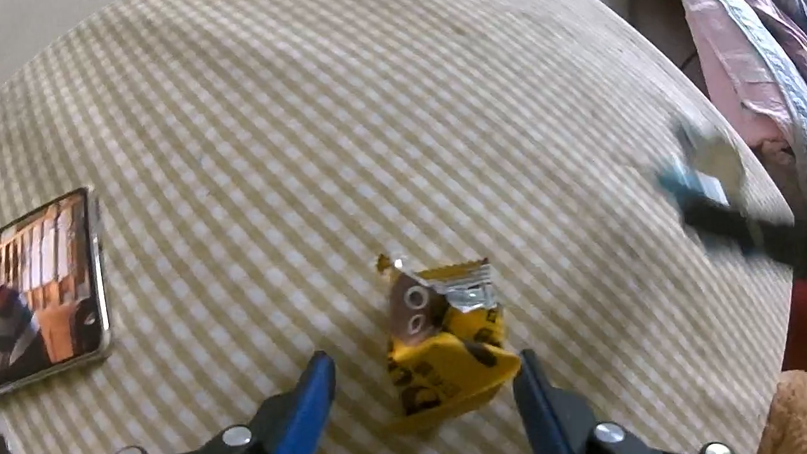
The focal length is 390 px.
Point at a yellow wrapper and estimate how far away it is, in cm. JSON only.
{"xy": [448, 361], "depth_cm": 10.5}
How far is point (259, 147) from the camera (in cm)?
15.4
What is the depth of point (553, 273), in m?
0.168
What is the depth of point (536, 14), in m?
0.251
